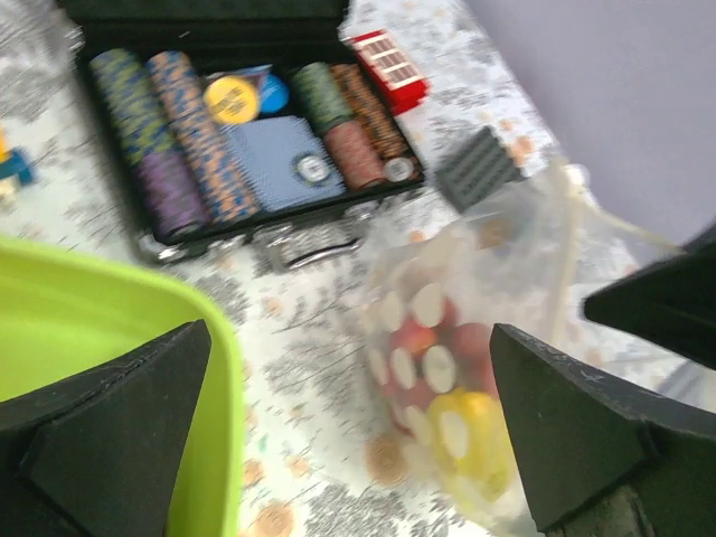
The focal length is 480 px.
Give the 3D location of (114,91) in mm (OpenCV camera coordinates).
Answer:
(-198, -144, 389)

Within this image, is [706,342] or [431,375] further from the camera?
[431,375]

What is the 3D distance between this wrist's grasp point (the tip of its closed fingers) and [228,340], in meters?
0.176

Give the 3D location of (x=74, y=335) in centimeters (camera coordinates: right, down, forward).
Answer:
(-20.1, 4.7, 33.6)

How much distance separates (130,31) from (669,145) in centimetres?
65.2

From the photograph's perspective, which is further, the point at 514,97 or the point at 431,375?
the point at 514,97

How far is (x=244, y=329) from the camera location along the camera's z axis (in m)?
0.395

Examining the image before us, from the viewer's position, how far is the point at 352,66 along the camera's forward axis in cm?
53.0

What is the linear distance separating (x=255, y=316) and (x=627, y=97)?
587 mm

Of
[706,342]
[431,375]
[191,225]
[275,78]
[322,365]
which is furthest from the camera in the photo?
[275,78]

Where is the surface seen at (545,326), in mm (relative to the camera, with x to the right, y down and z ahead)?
(100, 31, 257)

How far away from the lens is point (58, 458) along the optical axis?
0.074 meters

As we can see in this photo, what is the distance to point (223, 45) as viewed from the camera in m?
0.465

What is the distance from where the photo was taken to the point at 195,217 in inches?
14.48

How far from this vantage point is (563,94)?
0.722 m

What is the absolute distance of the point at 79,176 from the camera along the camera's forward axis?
15.37 inches

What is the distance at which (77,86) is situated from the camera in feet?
1.291

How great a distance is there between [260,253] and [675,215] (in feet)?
1.870

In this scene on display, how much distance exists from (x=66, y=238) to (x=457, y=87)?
52.1 centimetres

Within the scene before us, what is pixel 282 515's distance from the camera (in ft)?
1.145

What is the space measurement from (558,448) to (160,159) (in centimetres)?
36.1

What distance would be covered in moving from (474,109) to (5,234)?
0.560 meters

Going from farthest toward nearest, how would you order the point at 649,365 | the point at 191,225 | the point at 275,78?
the point at 649,365 → the point at 275,78 → the point at 191,225

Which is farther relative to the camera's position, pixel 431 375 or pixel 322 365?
pixel 322 365

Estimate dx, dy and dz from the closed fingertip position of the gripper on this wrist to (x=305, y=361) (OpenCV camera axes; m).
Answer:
(-0.041, 0.059, 0.257)

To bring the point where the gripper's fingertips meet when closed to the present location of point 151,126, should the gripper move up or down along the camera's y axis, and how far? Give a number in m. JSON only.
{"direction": "up", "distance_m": 0.134}

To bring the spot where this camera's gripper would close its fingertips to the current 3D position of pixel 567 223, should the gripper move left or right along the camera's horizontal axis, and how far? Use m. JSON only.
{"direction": "right", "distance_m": 0.110}
